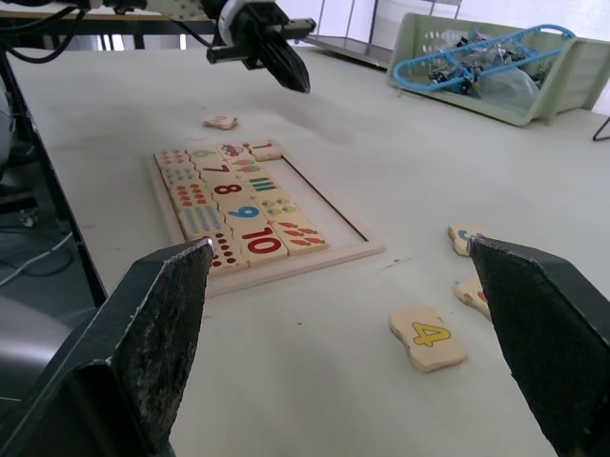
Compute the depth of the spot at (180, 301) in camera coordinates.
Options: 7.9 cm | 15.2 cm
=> 7.9 cm
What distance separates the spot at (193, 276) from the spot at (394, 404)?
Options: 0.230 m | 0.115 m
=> 0.115 m
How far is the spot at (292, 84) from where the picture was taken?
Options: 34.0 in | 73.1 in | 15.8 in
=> 15.8 in
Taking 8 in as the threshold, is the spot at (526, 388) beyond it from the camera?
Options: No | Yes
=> No
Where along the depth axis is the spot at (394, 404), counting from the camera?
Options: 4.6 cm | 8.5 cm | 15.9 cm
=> 15.9 cm
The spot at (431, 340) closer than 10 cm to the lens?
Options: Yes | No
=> No
